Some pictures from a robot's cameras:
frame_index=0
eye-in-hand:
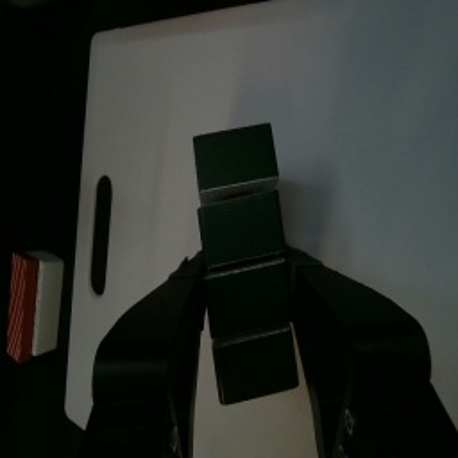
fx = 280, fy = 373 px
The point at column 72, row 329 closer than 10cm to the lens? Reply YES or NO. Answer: NO
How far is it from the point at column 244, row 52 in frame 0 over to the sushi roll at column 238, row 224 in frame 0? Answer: roughly 11.0cm
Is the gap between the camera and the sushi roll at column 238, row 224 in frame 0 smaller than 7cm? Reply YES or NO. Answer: NO
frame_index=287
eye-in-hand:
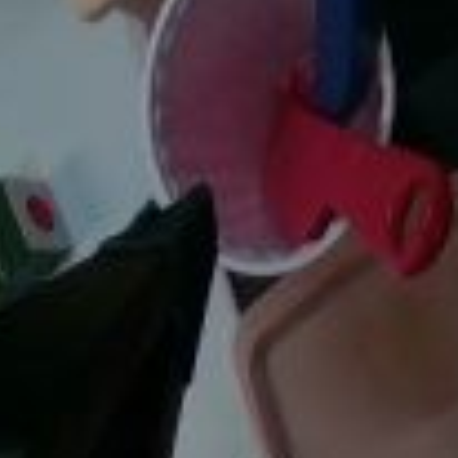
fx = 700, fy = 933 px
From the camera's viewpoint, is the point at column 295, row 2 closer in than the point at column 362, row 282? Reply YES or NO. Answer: YES
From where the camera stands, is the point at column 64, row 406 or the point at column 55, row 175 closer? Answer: The point at column 64, row 406 is closest.
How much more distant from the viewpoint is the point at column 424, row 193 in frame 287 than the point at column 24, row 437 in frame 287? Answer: 11.2cm behind.
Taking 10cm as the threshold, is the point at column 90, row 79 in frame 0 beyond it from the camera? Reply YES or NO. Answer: YES
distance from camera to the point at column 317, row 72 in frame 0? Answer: Around 16.1cm.
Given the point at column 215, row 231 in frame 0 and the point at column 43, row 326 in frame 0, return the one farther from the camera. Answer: Farther: the point at column 43, row 326 in frame 0
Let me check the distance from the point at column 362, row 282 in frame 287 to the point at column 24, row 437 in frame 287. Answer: Best guess: 28.0cm.
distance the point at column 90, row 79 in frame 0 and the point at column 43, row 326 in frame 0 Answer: About 17.4cm apart.
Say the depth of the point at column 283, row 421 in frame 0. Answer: 16.4cm from the camera.
